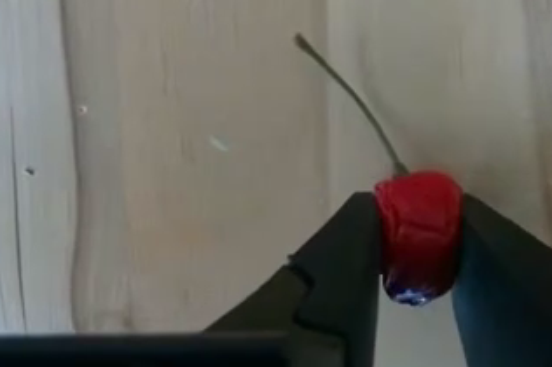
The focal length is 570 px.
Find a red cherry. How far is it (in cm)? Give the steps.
Position in the image: (416, 229)
Edges: (416, 172), (430, 299)
Size in the image = √((430 − 416)² + (299 − 172)²) = 128 px
Actual size ≈ 2.2 cm
Depth = focal length × actual size ÷ size in the image = 570 × 2.2 ÷ 128 = 9.8 cm
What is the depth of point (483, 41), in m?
0.11
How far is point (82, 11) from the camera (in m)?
0.12
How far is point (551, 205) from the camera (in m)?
0.11
